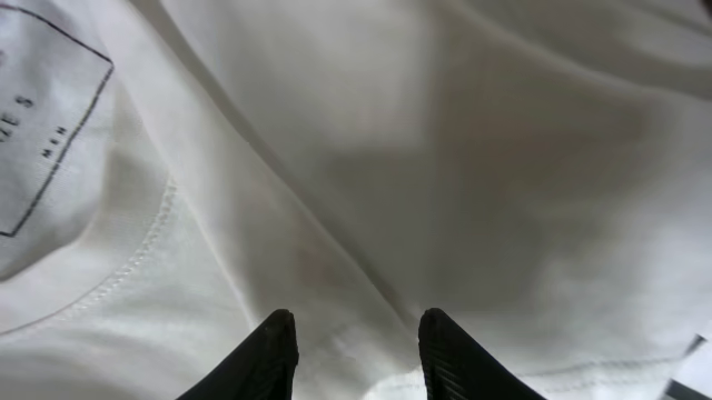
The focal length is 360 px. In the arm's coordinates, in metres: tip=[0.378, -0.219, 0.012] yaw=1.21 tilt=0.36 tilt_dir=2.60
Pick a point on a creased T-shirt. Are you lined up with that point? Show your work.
Creased T-shirt: pixel (384, 159)
Where the gripper would land: (352, 312)
Error right in the image ≈ 0.009 m
Error up in the image ≈ 0.044 m
Image right, in the arm's axes = (cos(yaw), sin(yaw)) = (cos(1.21), sin(1.21)) = (0.353, 0.936)
Image up, in the arm's axes = (-sin(yaw), cos(yaw)) = (-0.936, 0.353)
Move = error right × image right + error up × image up = 0.009 × (0.353, 0.936) + 0.044 × (-0.936, 0.353) = (-0.038, 0.024) m
Target = tip + move = (0.378, -0.219) + (-0.038, 0.024) = (0.340, -0.195) m
Distance to move = √((-0.038)² + 0.024²) = 0.045 m
Lined up (within 0.02 m)? 0.045 ≥ 0.02, so no
